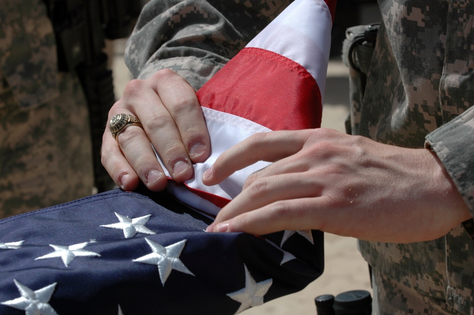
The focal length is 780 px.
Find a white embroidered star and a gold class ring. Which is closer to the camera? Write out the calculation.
White embroidered star: pixel (69, 252), depth ≈ 47.4 cm
Gold class ring: pixel (122, 123), depth ≈ 57.9 cm
Comparison: 47.4 < 57.9
Closer: white embroidered star
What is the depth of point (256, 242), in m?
0.478
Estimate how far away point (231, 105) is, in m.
0.573
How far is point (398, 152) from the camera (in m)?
0.474
